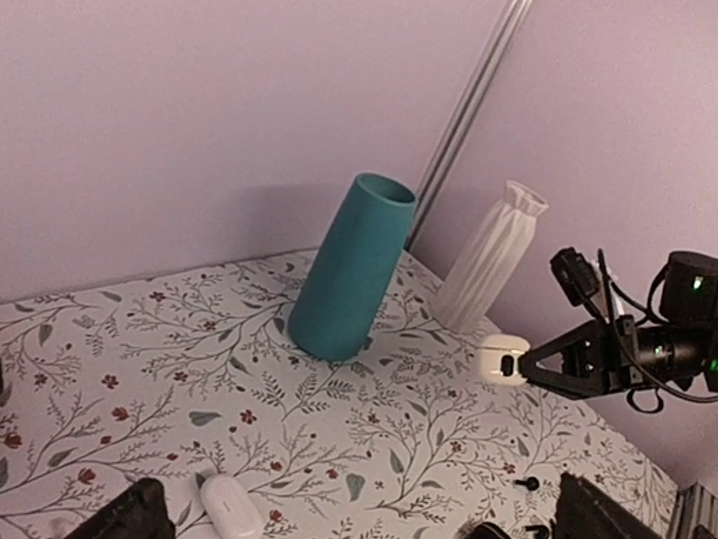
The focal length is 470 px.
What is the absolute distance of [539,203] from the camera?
64.7cm

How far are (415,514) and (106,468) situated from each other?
29.0cm

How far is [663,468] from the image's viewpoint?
2.150 ft

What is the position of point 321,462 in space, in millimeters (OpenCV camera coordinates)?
(-36, 188, 433)

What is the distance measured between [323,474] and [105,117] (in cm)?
40.3

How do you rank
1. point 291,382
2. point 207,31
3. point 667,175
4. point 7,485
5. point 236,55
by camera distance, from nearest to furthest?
point 7,485
point 207,31
point 236,55
point 291,382
point 667,175

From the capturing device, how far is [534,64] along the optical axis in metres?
0.717

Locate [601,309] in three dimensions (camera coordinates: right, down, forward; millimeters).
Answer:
(229, 38, 404)

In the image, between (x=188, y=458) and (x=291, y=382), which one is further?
(x=291, y=382)

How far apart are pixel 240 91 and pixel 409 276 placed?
1.455ft

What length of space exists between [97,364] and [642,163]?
0.778m

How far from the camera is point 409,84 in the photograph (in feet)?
2.210

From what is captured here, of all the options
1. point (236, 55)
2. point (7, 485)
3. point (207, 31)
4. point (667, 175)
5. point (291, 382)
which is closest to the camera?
point (7, 485)

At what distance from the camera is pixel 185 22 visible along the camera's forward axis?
0.388 m

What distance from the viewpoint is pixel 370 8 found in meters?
0.529

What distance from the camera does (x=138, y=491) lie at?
0.282ft

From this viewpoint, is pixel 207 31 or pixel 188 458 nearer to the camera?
pixel 188 458

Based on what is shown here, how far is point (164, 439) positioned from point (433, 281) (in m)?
0.561

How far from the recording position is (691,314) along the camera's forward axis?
13.89 inches

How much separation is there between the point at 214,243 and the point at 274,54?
258 millimetres

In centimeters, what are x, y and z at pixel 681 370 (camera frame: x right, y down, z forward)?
(30.3, 9.4, 36.5)

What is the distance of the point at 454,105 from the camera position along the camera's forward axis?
793 millimetres

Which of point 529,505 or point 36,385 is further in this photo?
point 529,505
